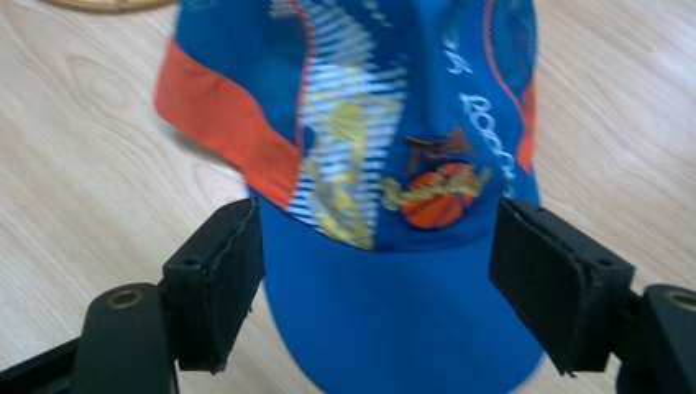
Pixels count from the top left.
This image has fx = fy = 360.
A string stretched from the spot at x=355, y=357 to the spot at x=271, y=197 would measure three inches.
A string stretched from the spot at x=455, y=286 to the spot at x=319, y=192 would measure three inches.
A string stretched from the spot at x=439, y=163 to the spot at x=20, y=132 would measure eight inches.
